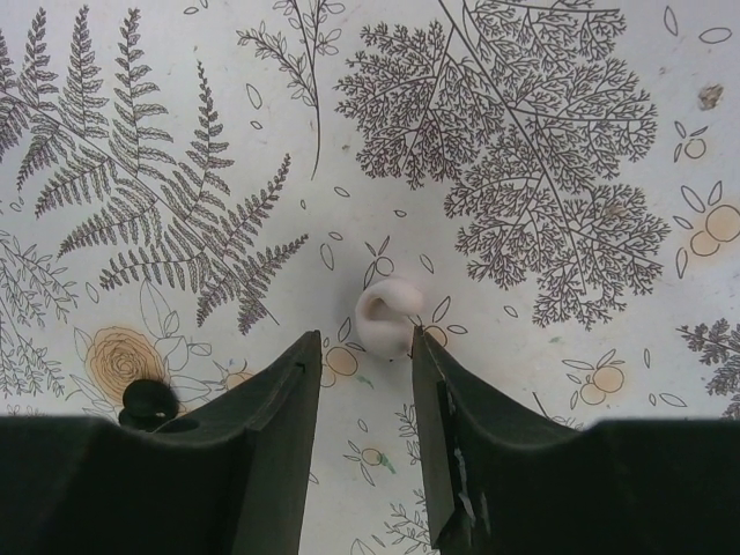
- Distance between the surface at [119, 191] and the surface at [283, 474] please
Measure in cm. Answer in JSON.
- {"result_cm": 13.8}
- How far away does the surface at [119, 191] sit from the point where this was shot (cm)? Answer in JSON.
- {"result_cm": 17.3}
- How far is it from the surface at [66, 120] over to the surface at [42, 230] (cm)? Answer in JSON.
- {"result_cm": 4.8}
- As seen in the photo, which lies farther from the camera: the surface at [13, 251] or the surface at [283, 474]? Answer in JSON.
- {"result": "surface at [13, 251]"}
- depth from camera for the surface at [435, 115]
Measure in cm. Answer in JSON.
- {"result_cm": 14.3}
- Say the depth of the surface at [66, 120]. Measure in cm. Answer in JSON.
- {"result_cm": 17.0}
